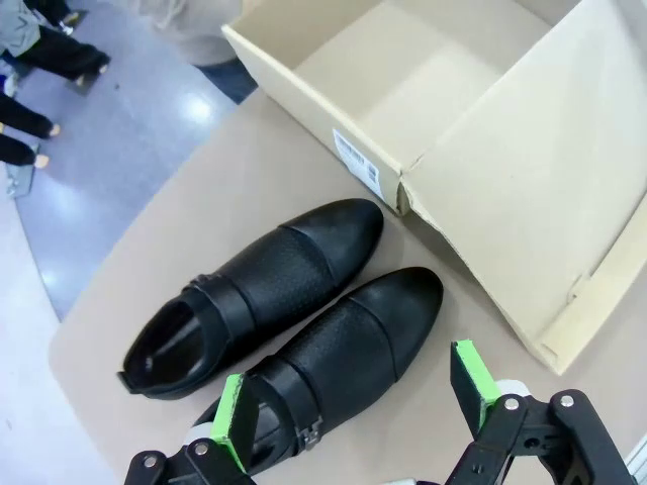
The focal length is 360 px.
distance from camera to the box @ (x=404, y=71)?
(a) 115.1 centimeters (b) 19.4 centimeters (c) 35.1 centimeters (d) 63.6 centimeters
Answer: (c) 35.1 centimeters
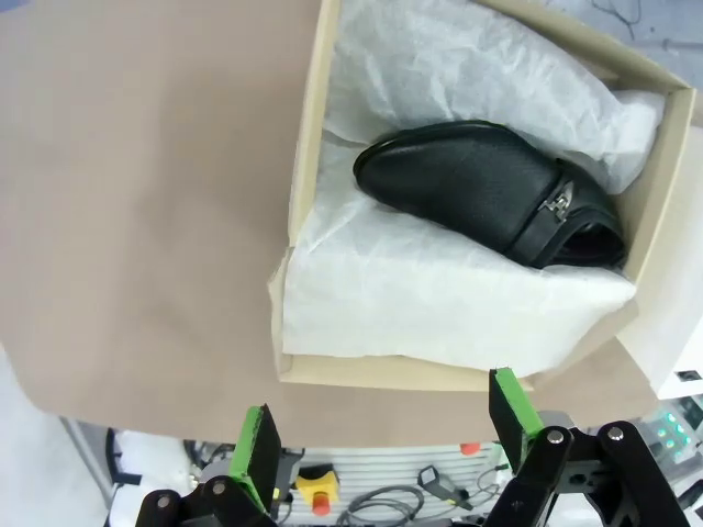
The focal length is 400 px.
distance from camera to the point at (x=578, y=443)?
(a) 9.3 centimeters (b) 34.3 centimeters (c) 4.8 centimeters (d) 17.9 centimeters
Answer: (a) 9.3 centimeters
